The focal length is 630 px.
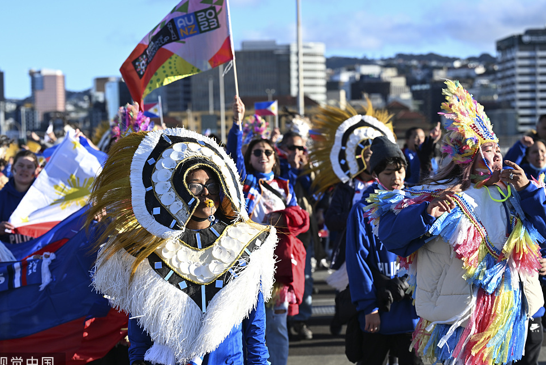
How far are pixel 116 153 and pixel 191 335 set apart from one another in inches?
36.3

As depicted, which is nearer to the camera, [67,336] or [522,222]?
[522,222]

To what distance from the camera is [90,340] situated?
433 centimetres

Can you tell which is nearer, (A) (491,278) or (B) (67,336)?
(A) (491,278)

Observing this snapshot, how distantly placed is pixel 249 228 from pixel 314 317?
14.6ft

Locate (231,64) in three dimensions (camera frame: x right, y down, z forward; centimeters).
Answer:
(-34, -95, 506)

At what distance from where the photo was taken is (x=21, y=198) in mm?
5636

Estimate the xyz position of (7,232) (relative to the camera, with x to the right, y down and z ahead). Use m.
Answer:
(-2.25, 0.43, 5.36)

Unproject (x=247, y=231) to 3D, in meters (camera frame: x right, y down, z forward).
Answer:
(-0.12, 0.23, 2.98)

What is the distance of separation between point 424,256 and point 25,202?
3.61 metres

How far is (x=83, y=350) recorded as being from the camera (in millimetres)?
4293

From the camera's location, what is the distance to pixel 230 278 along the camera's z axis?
113 inches

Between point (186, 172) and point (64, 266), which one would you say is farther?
point (64, 266)

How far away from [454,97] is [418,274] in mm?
969

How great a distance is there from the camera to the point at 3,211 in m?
5.60

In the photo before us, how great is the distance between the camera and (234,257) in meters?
2.90

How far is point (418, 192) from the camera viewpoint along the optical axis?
3.42 metres

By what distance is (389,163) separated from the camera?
413 cm

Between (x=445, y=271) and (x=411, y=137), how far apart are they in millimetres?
4849

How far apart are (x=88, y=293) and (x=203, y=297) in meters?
1.76

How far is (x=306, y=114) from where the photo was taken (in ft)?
55.4
